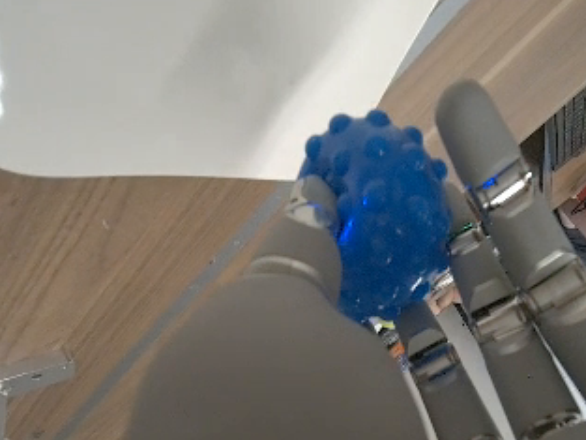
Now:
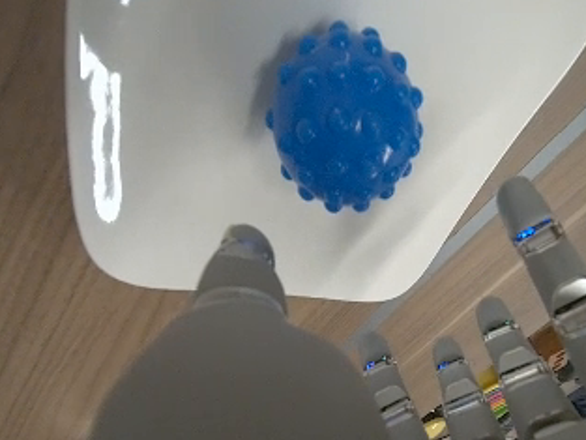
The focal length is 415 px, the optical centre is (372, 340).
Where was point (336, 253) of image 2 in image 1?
[219, 112]
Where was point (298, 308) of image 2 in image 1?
[181, 185]
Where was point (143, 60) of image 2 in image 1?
out of view
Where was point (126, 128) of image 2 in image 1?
out of view
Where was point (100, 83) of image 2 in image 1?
out of view
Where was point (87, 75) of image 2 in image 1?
out of view
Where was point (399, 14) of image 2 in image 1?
out of view
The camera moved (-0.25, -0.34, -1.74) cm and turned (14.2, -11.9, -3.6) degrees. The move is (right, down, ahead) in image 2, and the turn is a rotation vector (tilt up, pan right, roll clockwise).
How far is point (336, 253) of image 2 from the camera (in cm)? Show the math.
In image 1: (219, 112)
Lens distortion: small, but non-square pixels can throw off triangulation
Depth by eye ~ 25.1 cm
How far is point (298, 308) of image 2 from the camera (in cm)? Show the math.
In image 1: (181, 185)
Lens distortion: small, but non-square pixels can throw off triangulation
Depth by eye ~ 30.4 cm
